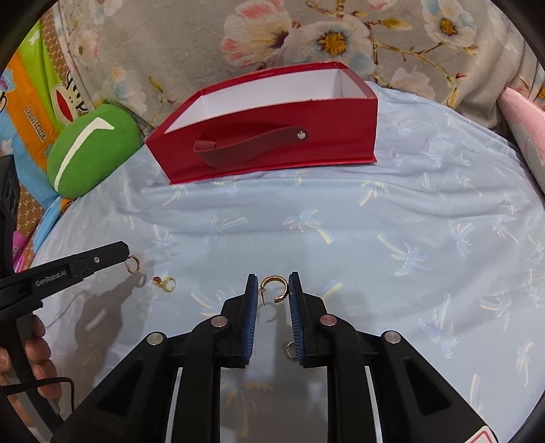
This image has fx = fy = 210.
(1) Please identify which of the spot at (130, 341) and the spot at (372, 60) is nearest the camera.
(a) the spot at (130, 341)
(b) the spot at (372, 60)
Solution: (a)
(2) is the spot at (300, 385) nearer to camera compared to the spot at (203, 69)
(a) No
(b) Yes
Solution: (b)
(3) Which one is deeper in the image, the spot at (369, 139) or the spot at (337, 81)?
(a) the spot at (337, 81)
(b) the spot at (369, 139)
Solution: (a)
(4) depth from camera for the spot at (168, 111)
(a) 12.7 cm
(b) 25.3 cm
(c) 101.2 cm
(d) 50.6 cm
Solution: (d)
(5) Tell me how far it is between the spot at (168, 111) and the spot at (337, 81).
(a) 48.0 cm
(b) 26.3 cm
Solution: (a)
